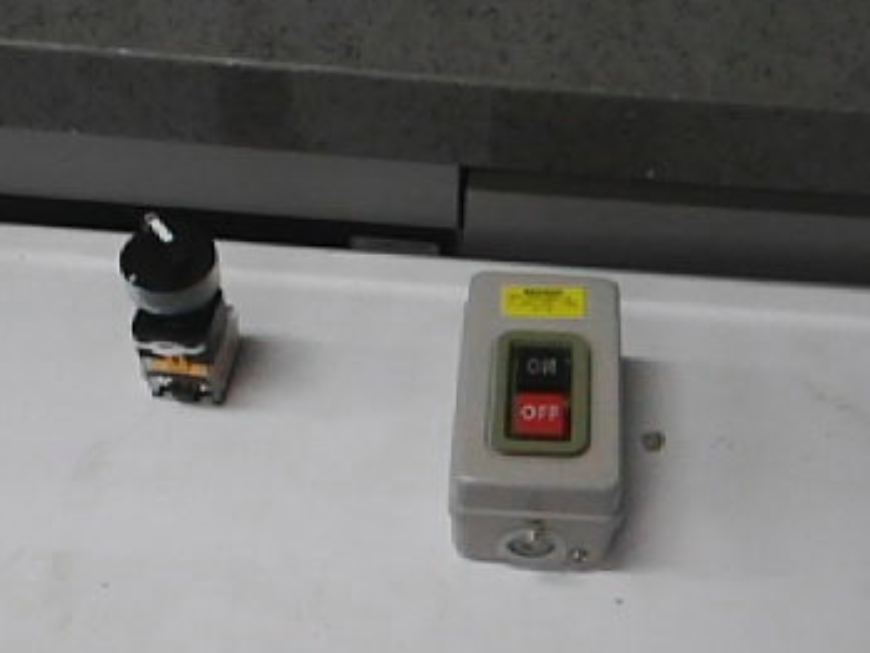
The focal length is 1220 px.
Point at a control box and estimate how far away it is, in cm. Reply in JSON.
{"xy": [534, 457], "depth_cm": 40.9}
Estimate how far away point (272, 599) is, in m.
0.431
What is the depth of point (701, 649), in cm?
42.3
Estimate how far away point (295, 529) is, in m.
0.449
